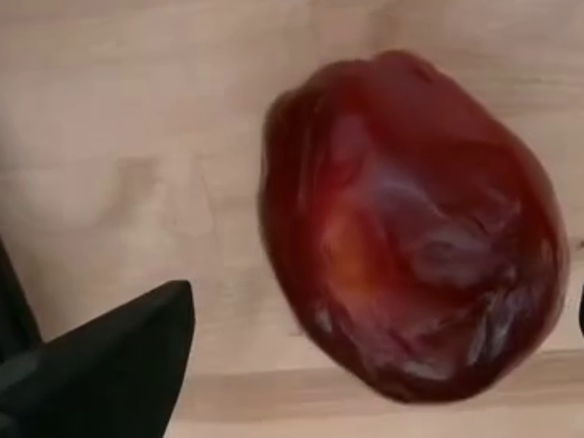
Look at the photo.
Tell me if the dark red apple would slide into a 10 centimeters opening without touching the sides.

yes

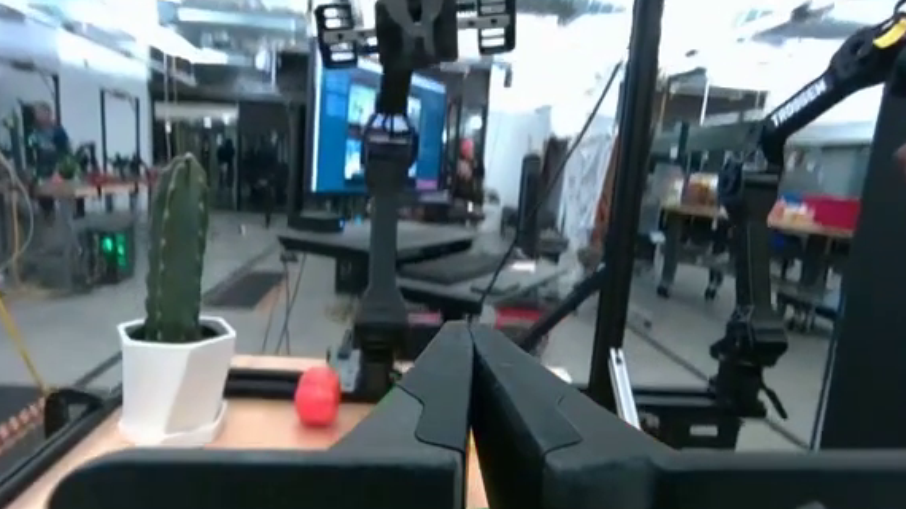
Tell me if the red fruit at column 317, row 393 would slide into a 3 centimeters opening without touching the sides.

no

